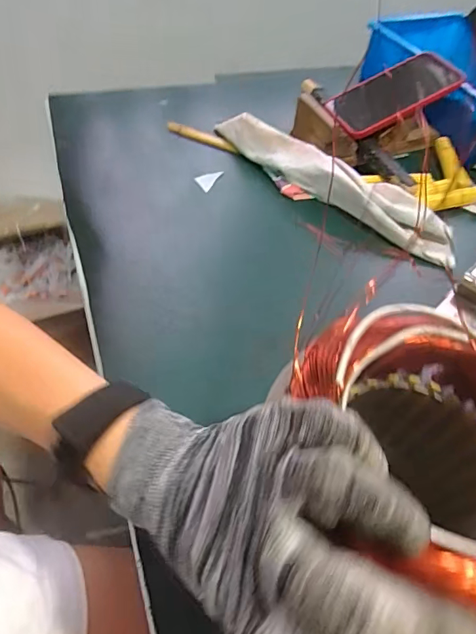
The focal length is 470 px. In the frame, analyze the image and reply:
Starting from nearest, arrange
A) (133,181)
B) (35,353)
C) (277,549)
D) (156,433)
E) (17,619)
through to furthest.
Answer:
1. (277,549)
2. (156,433)
3. (35,353)
4. (17,619)
5. (133,181)

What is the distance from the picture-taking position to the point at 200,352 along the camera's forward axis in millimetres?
438

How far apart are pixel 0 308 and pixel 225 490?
20.1 centimetres

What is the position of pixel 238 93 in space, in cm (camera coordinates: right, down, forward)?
(0.0, -34.0, 70.9)

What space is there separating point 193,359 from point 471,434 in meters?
0.253

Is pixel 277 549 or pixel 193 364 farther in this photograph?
pixel 193 364

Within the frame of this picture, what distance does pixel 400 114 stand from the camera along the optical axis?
0.581 m

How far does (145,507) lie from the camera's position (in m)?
0.215

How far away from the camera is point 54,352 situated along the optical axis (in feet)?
0.913

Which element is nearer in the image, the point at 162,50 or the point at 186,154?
the point at 186,154

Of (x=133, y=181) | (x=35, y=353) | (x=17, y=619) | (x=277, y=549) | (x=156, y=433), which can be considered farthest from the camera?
(x=133, y=181)

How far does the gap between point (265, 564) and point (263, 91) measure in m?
0.707

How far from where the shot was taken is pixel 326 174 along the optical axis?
0.538 m

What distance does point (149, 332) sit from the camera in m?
0.439

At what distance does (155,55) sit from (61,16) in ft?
0.955

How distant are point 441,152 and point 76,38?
1.205 metres

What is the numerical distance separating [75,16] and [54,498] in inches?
50.08

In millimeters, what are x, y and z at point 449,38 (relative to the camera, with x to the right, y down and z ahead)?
(354, -468, 783)

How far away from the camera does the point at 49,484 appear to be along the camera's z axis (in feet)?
3.401

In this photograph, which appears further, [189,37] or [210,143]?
[189,37]

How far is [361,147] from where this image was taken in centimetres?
59.1

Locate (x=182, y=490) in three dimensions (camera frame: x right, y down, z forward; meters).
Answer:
(-0.023, 0.073, 0.197)

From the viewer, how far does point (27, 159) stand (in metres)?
1.089
